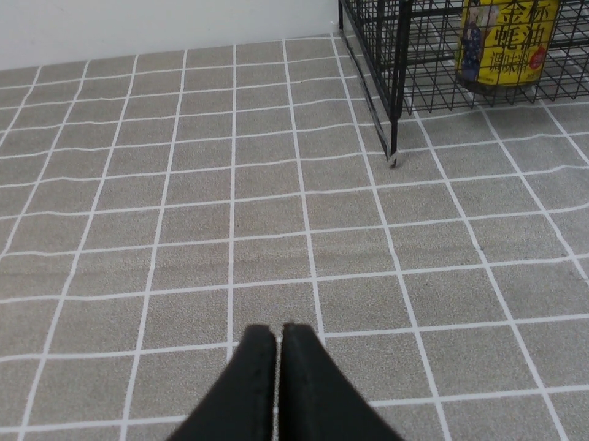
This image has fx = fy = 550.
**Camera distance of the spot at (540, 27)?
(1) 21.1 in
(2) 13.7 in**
(2) 13.7 in

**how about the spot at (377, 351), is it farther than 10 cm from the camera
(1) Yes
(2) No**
(1) Yes

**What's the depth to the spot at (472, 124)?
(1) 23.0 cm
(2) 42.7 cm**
(2) 42.7 cm

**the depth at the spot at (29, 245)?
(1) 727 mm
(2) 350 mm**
(2) 350 mm

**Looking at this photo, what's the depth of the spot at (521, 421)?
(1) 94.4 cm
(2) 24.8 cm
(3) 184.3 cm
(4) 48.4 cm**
(2) 24.8 cm

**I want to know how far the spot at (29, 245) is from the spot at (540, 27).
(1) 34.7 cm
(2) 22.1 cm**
(1) 34.7 cm

